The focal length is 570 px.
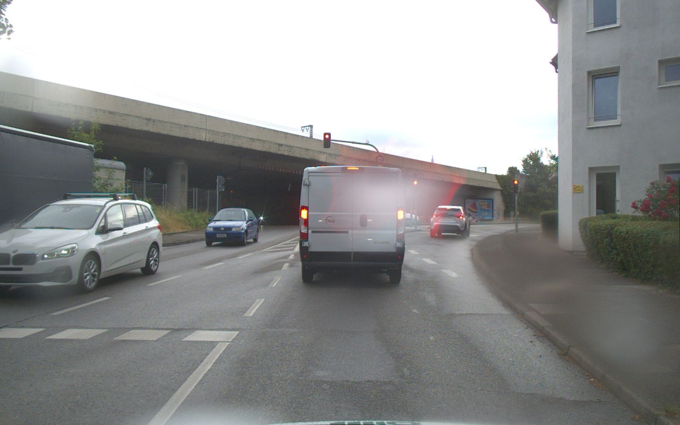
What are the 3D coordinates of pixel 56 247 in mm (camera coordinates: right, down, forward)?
(-4946, 616, 9768)

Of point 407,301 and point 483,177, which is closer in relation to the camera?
point 407,301

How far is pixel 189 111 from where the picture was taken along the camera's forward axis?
38.9m

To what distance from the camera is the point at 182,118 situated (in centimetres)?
3842

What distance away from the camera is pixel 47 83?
104 feet

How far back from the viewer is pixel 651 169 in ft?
52.2

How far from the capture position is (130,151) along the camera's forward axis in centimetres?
3969

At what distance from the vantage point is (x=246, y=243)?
22627mm

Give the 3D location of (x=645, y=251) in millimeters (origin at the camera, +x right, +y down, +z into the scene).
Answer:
(5422, 726, 10326)

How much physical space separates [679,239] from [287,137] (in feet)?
128

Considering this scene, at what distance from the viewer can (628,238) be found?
1097cm

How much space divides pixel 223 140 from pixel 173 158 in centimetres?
438

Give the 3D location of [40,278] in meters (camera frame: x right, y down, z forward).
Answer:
(-5.17, 1.12, 9.67)

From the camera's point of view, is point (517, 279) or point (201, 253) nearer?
point (517, 279)

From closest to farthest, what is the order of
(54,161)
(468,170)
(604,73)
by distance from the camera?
(54,161), (604,73), (468,170)

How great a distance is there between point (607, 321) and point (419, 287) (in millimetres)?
4098

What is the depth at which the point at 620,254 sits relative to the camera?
11.7 meters

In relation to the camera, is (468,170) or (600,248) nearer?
(600,248)

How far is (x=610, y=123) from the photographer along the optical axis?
1655 centimetres

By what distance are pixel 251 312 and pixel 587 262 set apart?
917 cm

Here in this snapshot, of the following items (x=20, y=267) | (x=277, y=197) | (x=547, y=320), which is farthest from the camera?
(x=277, y=197)

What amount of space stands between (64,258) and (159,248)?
3215 millimetres

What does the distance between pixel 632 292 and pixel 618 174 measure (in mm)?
8472
